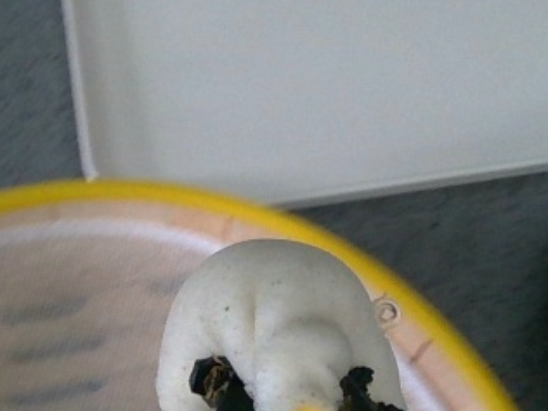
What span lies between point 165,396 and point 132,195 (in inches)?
3.89

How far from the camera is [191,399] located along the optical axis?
0.317 ft

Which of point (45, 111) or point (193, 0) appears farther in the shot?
point (193, 0)

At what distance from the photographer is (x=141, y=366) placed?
0.655ft

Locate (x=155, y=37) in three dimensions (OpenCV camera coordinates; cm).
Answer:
(-5.8, -8.1, 33.5)

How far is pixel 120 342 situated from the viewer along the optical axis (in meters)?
0.20

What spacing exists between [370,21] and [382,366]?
29.1 centimetres

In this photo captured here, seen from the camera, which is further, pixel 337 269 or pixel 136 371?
pixel 136 371

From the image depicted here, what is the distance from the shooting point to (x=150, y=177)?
0.909ft

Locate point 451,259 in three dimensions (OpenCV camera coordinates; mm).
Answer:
(67, 21, 270)

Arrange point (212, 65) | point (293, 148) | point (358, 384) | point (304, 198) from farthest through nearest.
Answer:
1. point (212, 65)
2. point (293, 148)
3. point (304, 198)
4. point (358, 384)

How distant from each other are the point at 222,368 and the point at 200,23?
0.28m

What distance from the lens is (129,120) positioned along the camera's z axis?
0.29 metres

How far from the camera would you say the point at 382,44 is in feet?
1.15

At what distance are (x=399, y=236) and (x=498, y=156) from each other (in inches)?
2.65

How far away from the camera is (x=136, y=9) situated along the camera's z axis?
348 mm

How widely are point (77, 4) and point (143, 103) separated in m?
0.07

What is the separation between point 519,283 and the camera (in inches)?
10.49

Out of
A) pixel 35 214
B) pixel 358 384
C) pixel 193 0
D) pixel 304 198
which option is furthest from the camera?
pixel 193 0

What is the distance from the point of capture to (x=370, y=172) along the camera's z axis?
0.29 meters

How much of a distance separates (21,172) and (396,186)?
5.90 inches

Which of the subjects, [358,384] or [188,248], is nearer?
[358,384]

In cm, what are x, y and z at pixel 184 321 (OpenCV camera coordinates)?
(-1.4, 1.8, 10.3)
